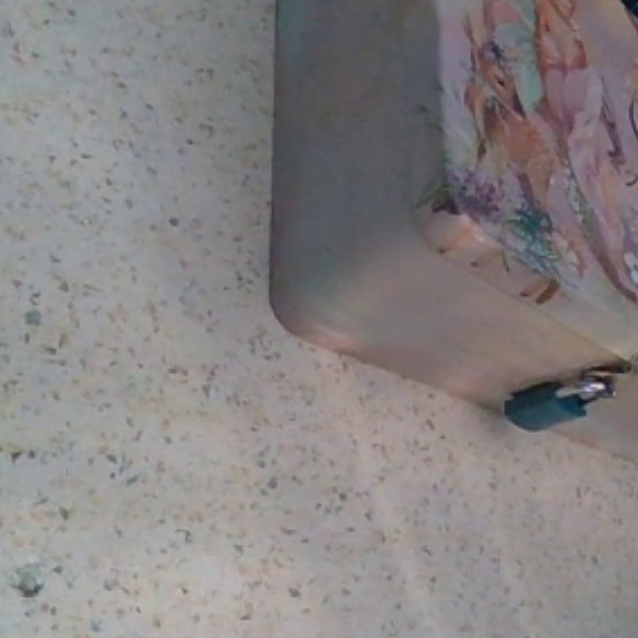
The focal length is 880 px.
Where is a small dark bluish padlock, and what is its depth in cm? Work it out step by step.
Pixel: (537, 408)
Opposite edges: (508, 417), (614, 382)
Span in the image = sqrt((614 - 508)^2 + (417 - 382)^2) = 112 px
True span: about 4.5 cm
Depth = focal length * true span / span in the image = 880 * 4.5 / 112 = 35.4 cm
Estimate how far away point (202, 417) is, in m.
0.269
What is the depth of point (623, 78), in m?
0.373
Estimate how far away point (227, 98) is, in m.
0.316
